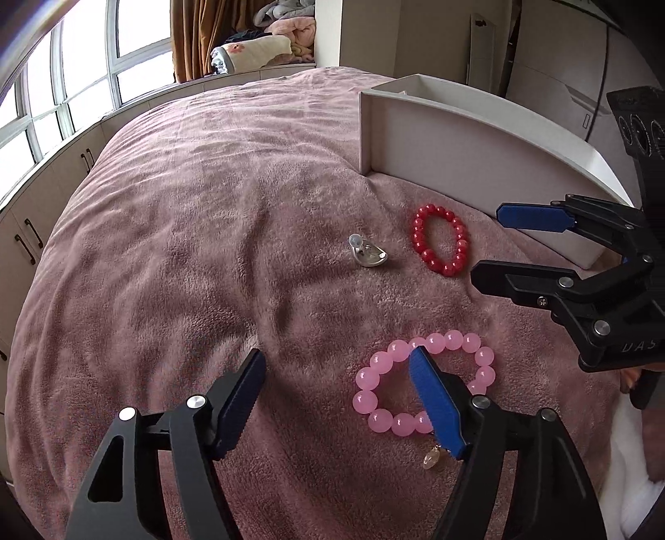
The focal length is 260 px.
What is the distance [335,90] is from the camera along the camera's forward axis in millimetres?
465

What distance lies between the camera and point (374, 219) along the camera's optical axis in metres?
0.196

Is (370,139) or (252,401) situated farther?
(370,139)

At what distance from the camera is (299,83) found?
516 mm

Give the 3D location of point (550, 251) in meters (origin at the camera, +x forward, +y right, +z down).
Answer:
(0.195, 0.226, -0.038)

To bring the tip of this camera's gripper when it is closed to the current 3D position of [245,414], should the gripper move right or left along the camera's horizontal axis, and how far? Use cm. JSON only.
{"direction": "left", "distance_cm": 3.3}

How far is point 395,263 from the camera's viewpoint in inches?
6.85

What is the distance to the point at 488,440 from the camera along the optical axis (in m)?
0.052

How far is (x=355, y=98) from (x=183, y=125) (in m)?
0.348

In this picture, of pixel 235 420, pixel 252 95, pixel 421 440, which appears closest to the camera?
pixel 235 420

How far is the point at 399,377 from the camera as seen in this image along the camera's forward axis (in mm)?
127

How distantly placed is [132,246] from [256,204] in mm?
115

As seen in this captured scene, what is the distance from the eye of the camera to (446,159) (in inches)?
8.07

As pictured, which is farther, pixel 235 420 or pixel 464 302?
pixel 464 302

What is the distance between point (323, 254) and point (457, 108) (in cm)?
16.9

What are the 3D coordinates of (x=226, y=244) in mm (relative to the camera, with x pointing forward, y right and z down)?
(167, -76, -30)

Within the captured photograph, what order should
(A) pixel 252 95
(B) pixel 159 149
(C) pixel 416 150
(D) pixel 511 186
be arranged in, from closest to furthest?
1. (D) pixel 511 186
2. (C) pixel 416 150
3. (B) pixel 159 149
4. (A) pixel 252 95

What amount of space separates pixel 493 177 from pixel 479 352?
0.531 ft

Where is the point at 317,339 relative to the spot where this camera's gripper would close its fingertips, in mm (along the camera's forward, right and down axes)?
(6, -9, -6)

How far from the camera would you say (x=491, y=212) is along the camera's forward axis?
21.8 cm

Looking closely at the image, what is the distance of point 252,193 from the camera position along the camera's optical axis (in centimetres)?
20.6

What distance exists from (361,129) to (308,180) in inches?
2.95

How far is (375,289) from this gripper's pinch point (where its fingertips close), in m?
0.052

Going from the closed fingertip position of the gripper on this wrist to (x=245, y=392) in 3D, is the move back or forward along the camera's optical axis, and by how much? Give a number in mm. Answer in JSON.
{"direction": "back", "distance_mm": 44}

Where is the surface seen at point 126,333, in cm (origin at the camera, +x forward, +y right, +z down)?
(11.9, -13.1, 2.9)

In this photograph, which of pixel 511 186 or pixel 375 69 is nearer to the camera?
pixel 511 186

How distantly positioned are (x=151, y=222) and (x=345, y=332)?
193mm
